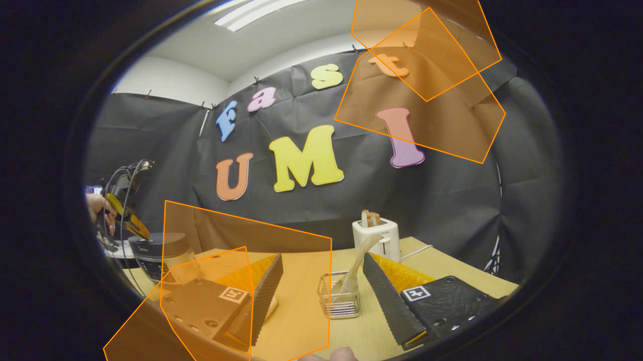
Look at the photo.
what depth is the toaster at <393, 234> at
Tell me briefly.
Estimated at 43.9 centimetres.
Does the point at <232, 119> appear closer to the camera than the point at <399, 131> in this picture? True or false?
False
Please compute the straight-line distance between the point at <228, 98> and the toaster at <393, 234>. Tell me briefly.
166.2 centimetres or so.
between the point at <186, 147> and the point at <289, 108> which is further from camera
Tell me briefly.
It's the point at <186, 147>.
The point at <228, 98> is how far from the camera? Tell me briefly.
That's 107.5 centimetres.
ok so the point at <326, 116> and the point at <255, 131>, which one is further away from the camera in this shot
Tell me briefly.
It's the point at <255, 131>.
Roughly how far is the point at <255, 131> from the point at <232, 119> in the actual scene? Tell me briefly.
I get 34.7 centimetres.
